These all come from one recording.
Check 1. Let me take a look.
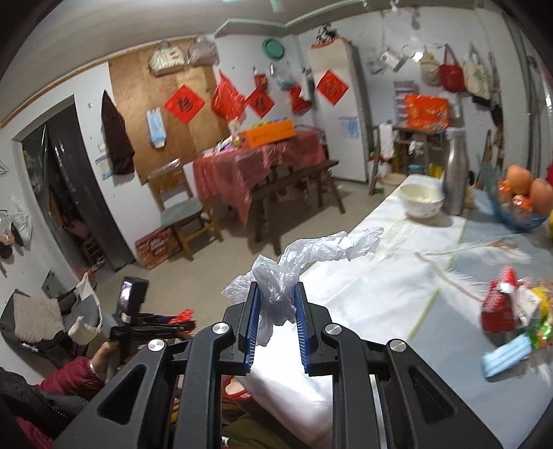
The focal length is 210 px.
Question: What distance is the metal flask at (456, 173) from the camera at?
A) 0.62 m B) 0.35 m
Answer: B

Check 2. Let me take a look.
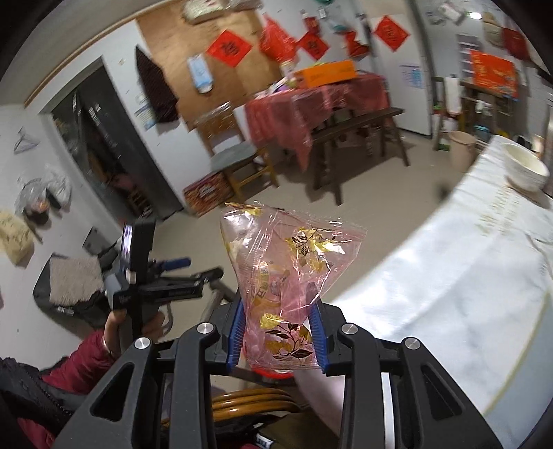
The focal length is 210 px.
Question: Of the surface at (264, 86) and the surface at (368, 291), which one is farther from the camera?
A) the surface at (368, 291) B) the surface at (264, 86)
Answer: B

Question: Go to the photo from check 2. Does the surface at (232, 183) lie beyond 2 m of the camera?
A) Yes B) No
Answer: B

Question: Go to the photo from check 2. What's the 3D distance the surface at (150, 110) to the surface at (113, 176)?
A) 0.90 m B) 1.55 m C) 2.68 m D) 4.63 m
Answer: B

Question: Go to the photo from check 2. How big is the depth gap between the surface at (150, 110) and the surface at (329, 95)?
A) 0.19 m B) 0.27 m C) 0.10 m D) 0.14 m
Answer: B

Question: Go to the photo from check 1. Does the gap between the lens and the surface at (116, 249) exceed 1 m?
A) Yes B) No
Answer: A

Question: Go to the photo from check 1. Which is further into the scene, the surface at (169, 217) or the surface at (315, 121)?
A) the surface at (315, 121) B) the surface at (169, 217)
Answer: A

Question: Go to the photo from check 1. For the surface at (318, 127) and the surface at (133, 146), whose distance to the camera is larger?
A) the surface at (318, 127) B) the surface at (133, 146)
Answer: A

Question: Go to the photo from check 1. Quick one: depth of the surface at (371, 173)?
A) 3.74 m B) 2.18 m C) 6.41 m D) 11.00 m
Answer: B

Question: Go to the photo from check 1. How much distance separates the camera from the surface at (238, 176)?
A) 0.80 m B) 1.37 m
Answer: B

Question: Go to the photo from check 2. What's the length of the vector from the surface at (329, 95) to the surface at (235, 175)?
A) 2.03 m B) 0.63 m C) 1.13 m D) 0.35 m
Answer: C

